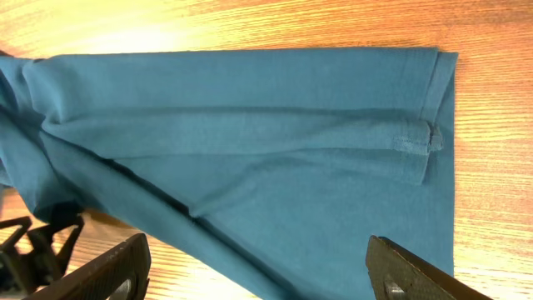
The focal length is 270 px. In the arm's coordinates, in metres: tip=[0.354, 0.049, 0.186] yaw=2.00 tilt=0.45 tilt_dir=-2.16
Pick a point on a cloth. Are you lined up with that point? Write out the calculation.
Cloth: pixel (275, 142)
Spot straight below the gripper: (310, 172)
Gap right in the image ≈ -0.038 m
Gap up in the image ≈ 0.032 m
Image right, in the arm's axes = (cos(yaw), sin(yaw)) = (cos(2.00), sin(2.00)) = (-0.416, 0.909)
Image up, in the arm's axes = (-sin(yaw), cos(yaw)) = (-0.909, -0.416)
Move = gap right · image right + gap up · image up = -0.038 · (-0.416, 0.909) + 0.032 · (-0.909, -0.416) = (-0.013, -0.048) m
Goal = tip + move = (0.354, 0.049) + (-0.013, -0.048) = (0.341, 0.001) m
Distance to move = √((-0.013)² + (-0.048)²) = 0.050 m
Lined up (within 0.02 m)? 0.050 ≥ 0.02, so no
